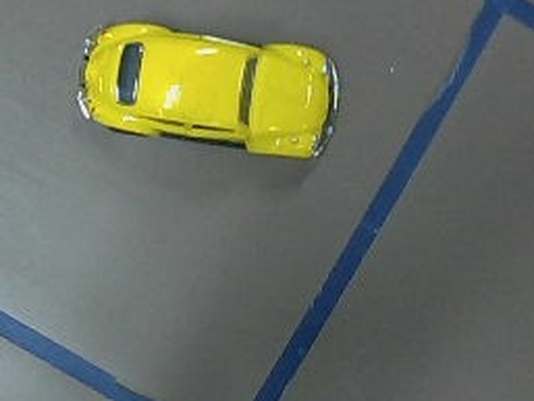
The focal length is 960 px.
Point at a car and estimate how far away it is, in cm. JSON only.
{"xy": [156, 79], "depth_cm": 39.7}
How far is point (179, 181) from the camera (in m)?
0.43
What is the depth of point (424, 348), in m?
0.44
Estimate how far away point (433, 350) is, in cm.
44.2
